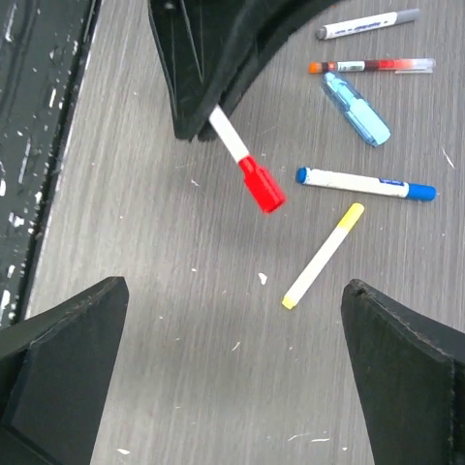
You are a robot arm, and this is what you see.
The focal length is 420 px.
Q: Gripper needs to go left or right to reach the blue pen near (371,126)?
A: Right
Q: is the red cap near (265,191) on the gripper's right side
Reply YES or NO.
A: YES
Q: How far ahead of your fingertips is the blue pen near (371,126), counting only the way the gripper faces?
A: Approximately 10.5 inches
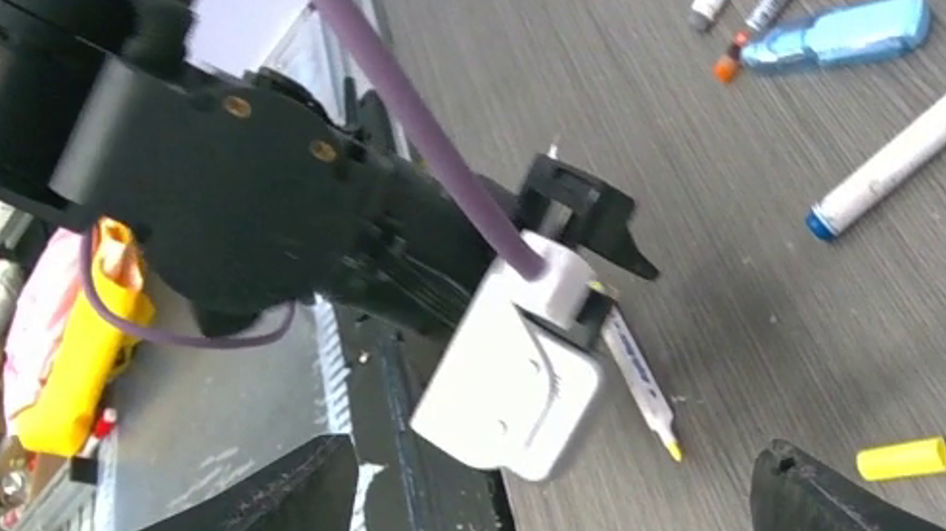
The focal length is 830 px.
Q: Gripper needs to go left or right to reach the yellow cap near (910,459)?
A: Right
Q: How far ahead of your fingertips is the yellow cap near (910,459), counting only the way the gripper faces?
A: Approximately 3.2 inches
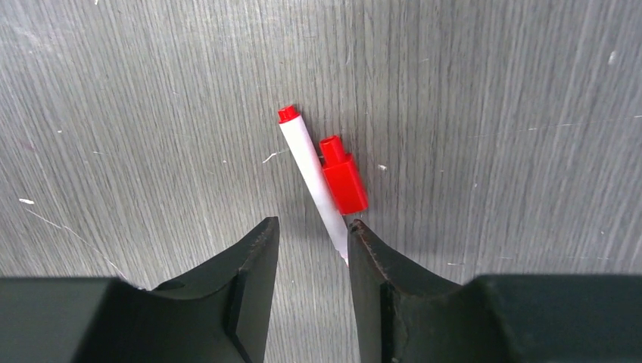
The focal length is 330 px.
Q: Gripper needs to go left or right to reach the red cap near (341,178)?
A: Right
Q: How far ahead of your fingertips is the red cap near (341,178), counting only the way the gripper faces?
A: Approximately 0.4 inches
